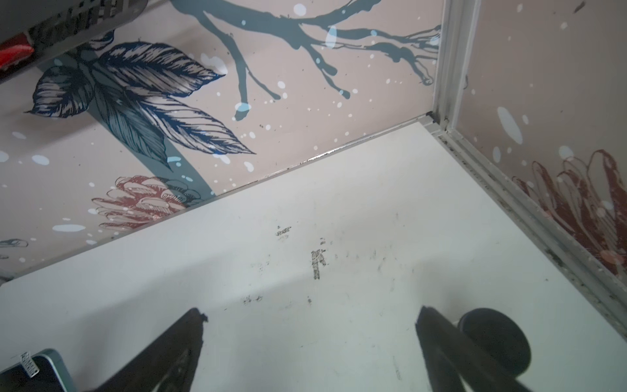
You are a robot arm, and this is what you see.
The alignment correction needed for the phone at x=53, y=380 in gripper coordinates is 23.6 centimetres to the left and 14.4 centimetres down.
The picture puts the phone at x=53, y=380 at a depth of 20.0 centimetres.
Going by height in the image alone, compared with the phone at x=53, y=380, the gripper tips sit higher.
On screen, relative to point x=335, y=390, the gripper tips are higher.
